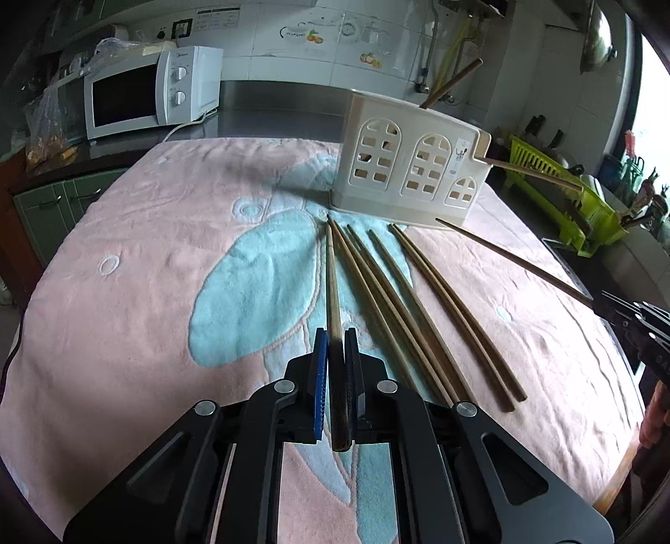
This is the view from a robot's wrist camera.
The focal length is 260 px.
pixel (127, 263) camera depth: 181 millimetres.
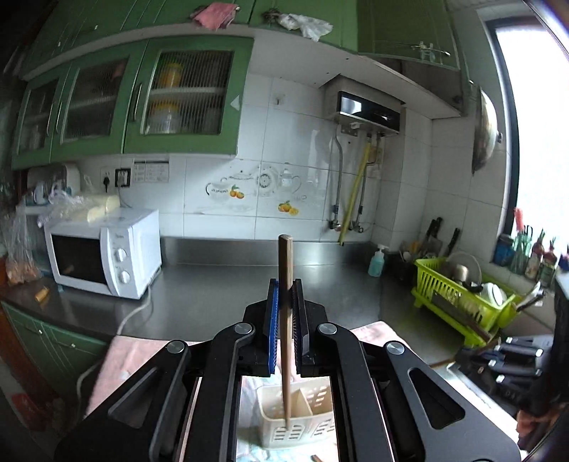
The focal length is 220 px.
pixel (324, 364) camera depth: 67 millimetres.
